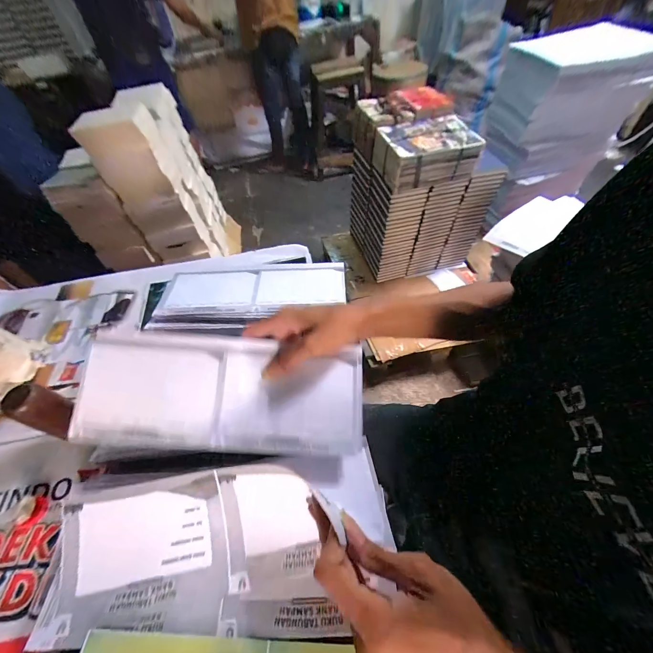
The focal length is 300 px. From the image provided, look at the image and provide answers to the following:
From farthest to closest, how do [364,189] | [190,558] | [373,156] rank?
[364,189] > [373,156] > [190,558]

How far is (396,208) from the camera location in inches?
44.90

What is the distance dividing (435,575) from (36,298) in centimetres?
77.4

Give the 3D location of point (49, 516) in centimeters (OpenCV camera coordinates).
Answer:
(-32.5, 22.3, 35.0)

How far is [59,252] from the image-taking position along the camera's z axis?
1245mm

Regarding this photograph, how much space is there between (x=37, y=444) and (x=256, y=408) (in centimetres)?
33.1

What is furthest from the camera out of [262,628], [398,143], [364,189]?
[364,189]

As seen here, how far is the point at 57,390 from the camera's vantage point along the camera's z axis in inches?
17.99

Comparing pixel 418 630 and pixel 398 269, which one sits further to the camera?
pixel 398 269

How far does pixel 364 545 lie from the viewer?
0.223m

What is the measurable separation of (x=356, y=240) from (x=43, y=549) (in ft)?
4.891

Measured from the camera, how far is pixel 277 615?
10.02 inches

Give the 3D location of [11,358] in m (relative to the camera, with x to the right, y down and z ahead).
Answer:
(-0.417, 0.042, 0.394)

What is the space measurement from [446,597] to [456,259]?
4.836 feet

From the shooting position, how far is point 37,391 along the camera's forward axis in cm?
34.5

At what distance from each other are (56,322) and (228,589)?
53.5 cm

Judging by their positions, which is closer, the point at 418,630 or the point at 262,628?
the point at 418,630

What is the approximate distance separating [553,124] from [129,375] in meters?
1.711

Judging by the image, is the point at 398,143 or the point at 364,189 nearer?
the point at 398,143

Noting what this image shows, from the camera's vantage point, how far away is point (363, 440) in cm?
33.5

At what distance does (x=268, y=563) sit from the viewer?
10.78 inches

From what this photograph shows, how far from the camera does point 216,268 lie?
55.5 centimetres

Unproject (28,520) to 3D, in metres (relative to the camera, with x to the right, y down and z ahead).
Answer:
(-0.345, 0.225, 0.345)
